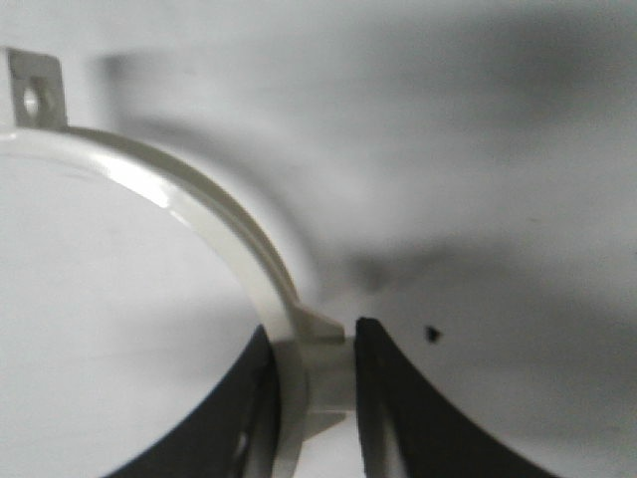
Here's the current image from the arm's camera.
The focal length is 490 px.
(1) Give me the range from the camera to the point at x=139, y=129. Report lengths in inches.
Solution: roughly 5.3 inches
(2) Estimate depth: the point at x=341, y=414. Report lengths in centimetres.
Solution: roughly 9.3 centimetres
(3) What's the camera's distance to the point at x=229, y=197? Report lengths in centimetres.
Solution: roughly 11.3 centimetres
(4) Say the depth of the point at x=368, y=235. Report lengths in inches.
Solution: roughly 5.5 inches
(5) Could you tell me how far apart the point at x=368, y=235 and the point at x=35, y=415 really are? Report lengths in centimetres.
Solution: roughly 12.1 centimetres
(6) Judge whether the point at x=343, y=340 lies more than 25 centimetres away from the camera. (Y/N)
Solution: N
